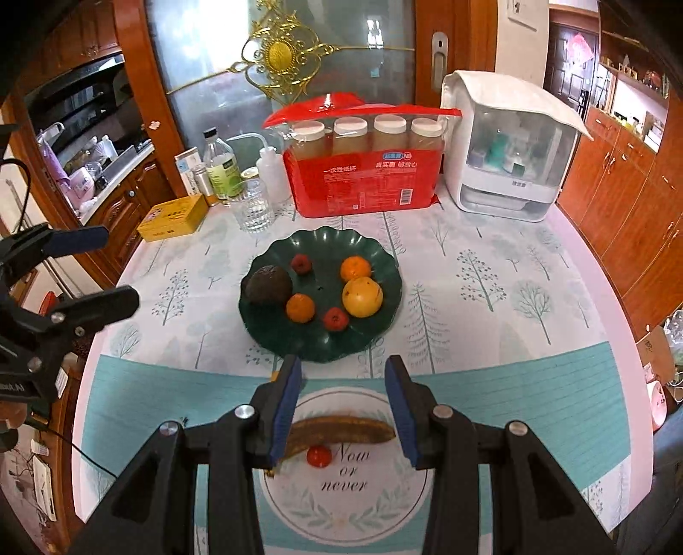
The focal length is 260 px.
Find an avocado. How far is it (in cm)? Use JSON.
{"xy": [269, 284], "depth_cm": 34.8}
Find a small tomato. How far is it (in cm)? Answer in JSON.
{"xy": [319, 455], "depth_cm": 24.3}
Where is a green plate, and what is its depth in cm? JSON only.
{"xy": [256, 328], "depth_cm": 34.5}
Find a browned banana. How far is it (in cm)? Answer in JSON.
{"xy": [342, 429], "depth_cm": 25.1}
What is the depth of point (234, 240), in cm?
49.0
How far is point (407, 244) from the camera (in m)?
0.446
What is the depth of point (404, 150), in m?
0.379
